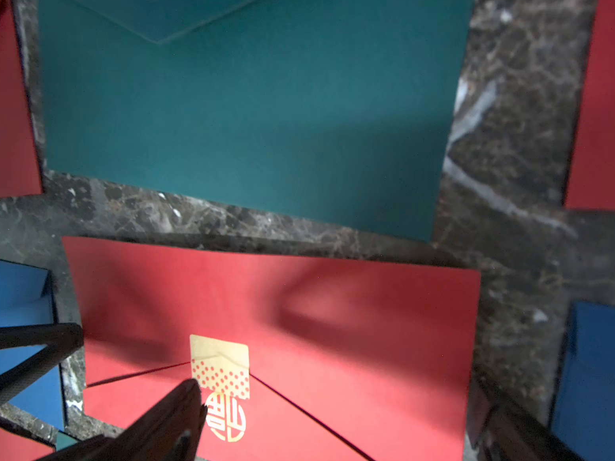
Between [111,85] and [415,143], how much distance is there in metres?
0.153

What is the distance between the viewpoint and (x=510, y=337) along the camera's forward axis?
0.083 metres

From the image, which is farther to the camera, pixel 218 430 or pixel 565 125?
pixel 218 430

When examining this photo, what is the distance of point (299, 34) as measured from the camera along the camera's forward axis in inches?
4.05

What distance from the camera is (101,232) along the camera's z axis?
165 millimetres

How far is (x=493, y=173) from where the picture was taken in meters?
0.081

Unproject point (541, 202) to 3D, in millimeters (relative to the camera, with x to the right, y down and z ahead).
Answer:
(73, -8, 76)

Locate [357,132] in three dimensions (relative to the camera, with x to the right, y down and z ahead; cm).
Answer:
(1.9, -3.4, 9.7)

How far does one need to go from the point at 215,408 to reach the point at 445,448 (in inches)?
4.37

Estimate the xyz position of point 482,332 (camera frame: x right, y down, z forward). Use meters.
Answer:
(0.061, 0.033, 0.087)

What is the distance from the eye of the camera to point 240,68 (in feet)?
0.376

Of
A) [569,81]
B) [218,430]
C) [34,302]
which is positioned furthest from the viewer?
[34,302]

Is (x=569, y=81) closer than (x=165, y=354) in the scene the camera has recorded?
Yes

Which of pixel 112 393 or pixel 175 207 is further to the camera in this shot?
pixel 112 393

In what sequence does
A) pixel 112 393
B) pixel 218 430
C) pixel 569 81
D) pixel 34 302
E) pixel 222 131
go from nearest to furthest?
pixel 569 81
pixel 222 131
pixel 218 430
pixel 112 393
pixel 34 302

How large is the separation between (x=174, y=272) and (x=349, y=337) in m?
0.094

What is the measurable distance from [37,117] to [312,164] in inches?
7.06

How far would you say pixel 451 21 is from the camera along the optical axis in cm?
8.1

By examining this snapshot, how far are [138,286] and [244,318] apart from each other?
70mm

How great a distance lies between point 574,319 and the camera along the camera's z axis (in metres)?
0.074

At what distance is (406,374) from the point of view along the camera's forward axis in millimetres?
96

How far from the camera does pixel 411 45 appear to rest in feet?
0.286

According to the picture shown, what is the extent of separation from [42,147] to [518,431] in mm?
260
